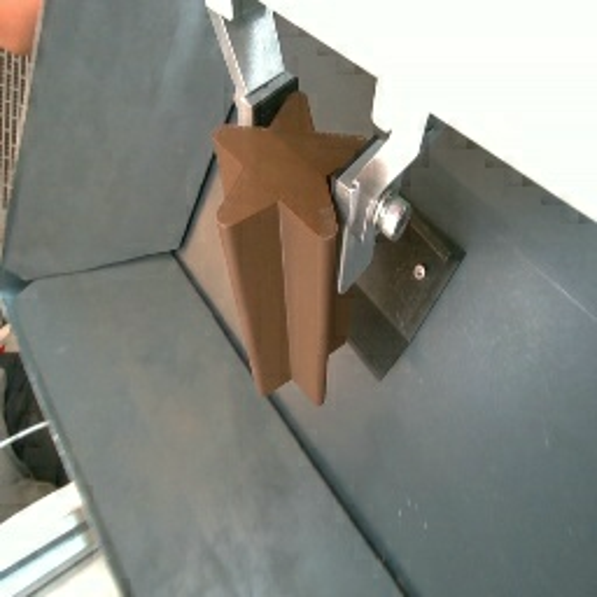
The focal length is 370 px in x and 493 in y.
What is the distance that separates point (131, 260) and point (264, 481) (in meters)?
0.296

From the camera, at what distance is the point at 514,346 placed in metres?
0.295

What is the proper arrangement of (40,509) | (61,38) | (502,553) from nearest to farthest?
(502,553) < (61,38) < (40,509)

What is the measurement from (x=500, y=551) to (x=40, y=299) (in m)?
0.574

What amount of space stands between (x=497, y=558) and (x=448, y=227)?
21.9 cm

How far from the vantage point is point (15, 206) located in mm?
461

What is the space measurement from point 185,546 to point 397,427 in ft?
0.767

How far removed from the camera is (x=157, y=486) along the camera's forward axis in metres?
0.394

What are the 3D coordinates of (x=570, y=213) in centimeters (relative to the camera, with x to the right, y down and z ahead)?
(20.8, -4.8, 27.0)

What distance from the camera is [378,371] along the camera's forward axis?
0.322 meters

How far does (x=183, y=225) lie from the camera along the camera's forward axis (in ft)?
1.599

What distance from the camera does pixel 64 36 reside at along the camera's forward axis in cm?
39.5

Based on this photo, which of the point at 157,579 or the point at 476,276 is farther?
the point at 157,579

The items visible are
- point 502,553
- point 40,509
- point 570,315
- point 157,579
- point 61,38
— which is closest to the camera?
point 570,315

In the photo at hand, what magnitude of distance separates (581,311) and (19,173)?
0.594m

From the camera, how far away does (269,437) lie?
408 millimetres

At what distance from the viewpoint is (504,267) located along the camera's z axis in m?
0.296

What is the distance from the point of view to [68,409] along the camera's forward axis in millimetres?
431

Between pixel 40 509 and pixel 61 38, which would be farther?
pixel 40 509

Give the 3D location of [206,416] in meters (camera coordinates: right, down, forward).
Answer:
(-0.099, 0.102, 0.421)

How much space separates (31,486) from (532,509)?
3.792ft

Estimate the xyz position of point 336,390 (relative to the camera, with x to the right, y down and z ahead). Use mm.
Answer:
(48, 74, 387)
